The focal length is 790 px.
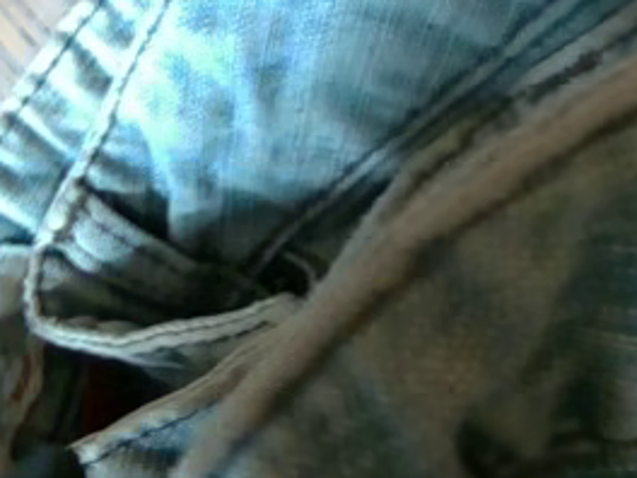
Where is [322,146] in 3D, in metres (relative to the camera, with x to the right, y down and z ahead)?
(0.000, -0.014, 0.119)

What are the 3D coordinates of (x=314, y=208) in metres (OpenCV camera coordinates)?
(-0.001, -0.005, 0.130)

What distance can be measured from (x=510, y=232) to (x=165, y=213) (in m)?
0.083

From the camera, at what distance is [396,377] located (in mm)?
69

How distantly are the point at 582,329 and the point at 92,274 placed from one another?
9.8 cm

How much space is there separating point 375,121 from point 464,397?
0.052 metres

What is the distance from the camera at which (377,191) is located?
124 mm

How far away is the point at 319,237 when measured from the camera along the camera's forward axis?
0.441 feet

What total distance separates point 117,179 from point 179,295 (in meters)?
0.025

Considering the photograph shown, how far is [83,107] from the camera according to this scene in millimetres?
134

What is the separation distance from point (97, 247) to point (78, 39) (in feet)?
0.123

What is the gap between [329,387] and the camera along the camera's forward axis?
0.068m

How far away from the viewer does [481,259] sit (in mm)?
69

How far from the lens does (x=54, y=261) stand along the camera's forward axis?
5.70 inches

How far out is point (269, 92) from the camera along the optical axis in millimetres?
113

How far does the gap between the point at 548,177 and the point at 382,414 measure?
0.083ft

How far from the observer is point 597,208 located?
0.229ft

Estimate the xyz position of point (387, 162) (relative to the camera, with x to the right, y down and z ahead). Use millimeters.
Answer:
(10, -12, 119)
